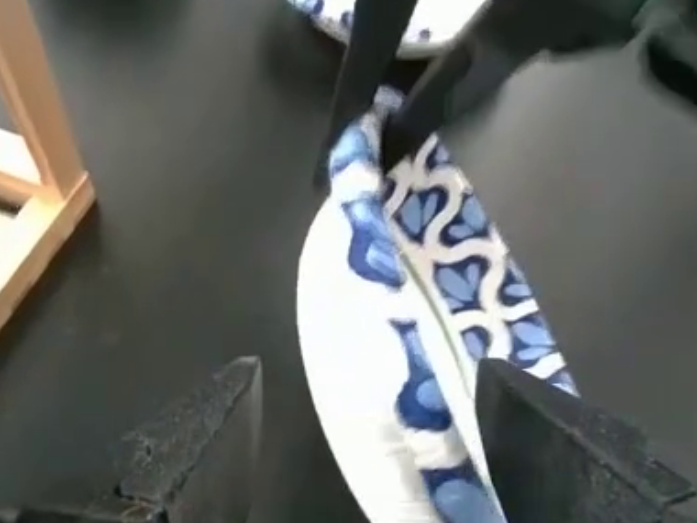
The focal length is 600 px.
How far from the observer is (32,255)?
259mm

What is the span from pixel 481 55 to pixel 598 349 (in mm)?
193

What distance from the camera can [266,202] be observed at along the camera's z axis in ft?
1.03

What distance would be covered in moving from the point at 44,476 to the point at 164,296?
0.300 feet

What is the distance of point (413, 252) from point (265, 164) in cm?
16.9

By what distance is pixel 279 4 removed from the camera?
0.41 m

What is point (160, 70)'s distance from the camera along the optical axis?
0.36 m

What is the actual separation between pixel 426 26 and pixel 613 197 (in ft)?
0.48

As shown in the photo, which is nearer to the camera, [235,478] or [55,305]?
[235,478]

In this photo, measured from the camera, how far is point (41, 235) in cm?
26.3

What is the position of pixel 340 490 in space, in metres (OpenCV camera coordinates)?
(-0.004, 0.093, 0.238)

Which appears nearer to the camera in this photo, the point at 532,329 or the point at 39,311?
the point at 532,329

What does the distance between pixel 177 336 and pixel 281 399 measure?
5.6cm

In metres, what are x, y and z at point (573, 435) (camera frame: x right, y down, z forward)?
(0.028, 0.022, 0.075)

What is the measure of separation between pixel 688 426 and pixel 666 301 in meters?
0.07

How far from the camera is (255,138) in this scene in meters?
0.34

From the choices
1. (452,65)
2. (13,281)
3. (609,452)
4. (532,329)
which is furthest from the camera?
(13,281)

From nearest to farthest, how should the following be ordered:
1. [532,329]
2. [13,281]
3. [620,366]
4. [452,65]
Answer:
[452,65]
[532,329]
[13,281]
[620,366]

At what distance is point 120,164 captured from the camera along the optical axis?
12.42 inches

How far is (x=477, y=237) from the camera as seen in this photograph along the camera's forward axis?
17.9 cm

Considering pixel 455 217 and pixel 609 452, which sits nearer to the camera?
pixel 609 452

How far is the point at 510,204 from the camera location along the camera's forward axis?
0.34 metres

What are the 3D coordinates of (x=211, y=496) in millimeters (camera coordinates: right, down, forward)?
(-17, 29, 70)
